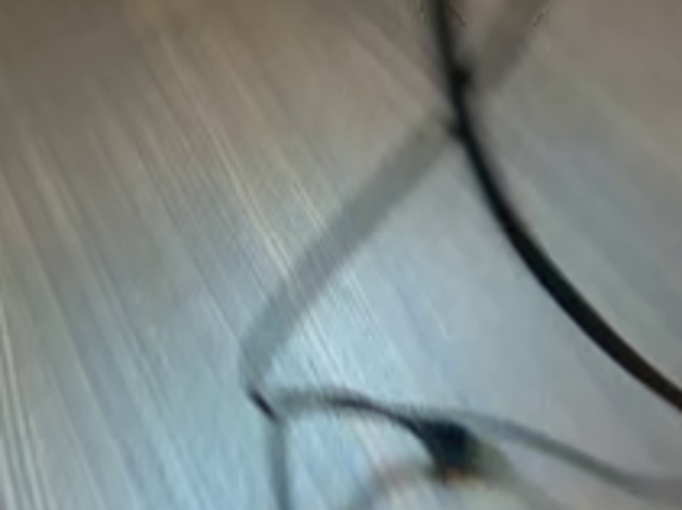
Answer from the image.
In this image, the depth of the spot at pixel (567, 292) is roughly 48 centimeters.
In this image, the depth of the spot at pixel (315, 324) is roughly 47 centimeters.
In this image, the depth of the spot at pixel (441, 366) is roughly 45 centimeters.
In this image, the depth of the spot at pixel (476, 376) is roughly 45 centimeters.
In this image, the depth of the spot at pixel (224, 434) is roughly 44 centimeters.
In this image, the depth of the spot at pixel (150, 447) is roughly 43 centimeters.
